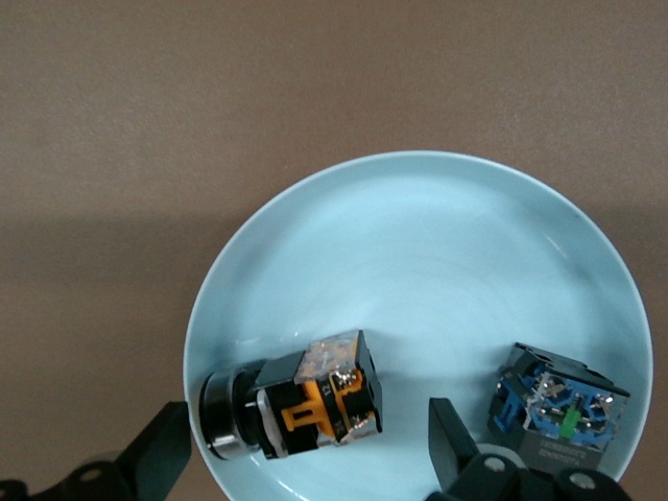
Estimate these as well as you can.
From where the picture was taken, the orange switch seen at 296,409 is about 14.6cm away.
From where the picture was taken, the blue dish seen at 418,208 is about 16.6cm away.
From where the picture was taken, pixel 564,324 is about 17.1cm away.
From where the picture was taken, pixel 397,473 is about 18.7cm away.
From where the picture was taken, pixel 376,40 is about 15.8cm away.
